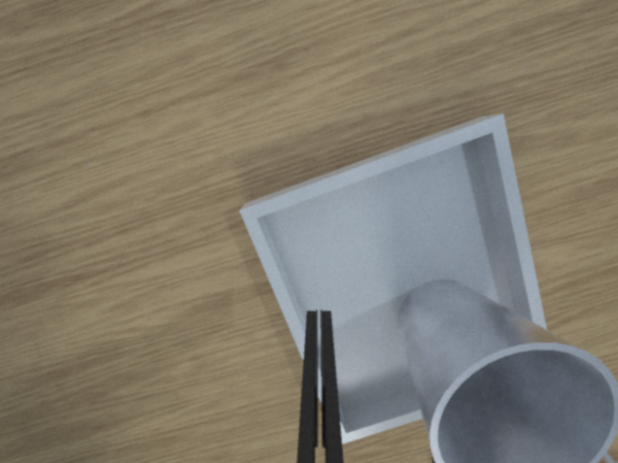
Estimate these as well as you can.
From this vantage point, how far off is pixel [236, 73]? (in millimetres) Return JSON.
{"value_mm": 181}
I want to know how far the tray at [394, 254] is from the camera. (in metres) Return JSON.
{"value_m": 0.207}
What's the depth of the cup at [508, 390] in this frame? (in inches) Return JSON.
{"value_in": 7.2}
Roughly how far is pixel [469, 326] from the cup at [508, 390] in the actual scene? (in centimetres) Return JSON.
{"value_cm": 6.5}
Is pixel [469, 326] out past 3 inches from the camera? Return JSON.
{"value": true}
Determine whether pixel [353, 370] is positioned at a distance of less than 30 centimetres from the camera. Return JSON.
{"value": true}
